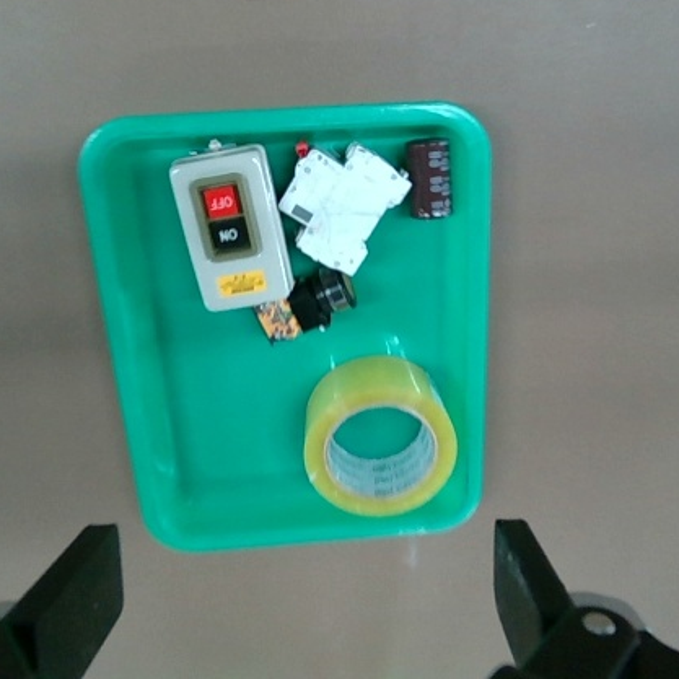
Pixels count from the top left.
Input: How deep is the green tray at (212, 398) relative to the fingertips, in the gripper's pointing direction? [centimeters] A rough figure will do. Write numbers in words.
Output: thirty-two centimetres
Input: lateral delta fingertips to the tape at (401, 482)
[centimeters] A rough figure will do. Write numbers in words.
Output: five centimetres to the right
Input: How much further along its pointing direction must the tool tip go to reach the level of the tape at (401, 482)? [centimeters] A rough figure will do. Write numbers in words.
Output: thirty-one centimetres
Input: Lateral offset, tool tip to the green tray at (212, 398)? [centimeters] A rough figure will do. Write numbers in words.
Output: ten centimetres to the left
